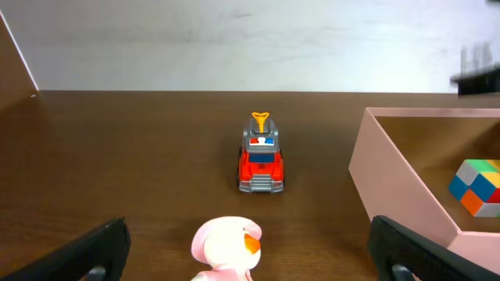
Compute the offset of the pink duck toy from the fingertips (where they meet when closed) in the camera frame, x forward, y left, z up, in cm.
(13.4, 2.1, -6.0)
